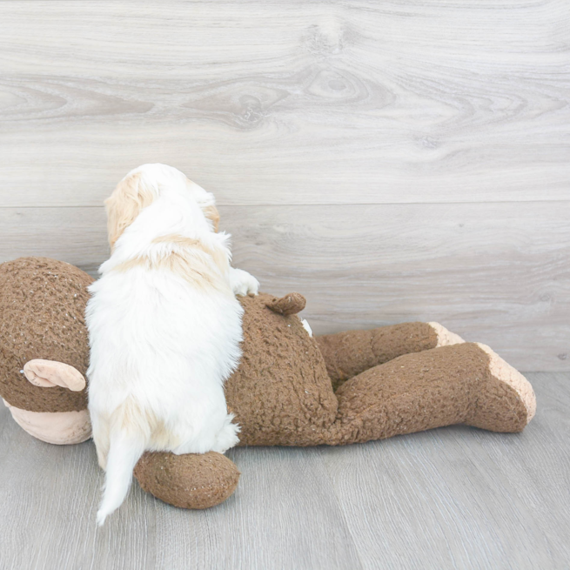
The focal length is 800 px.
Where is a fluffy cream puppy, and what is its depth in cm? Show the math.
Position in the image: (161, 326)
Edge pixels: (101, 522), (174, 170)
Apparent size = √((174 − 101)² + (522 − 170)²) = 359 px
Physical size ≈ 32.0 cm
Depth = focal length × physical size ÷ apparent size = 800 × 32.0 ÷ 359 = 71.3 cm
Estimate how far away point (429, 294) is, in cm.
90.1
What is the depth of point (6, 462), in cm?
78.0
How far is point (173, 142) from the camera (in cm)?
84.1
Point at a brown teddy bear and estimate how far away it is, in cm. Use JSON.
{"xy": [259, 388], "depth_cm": 75.5}
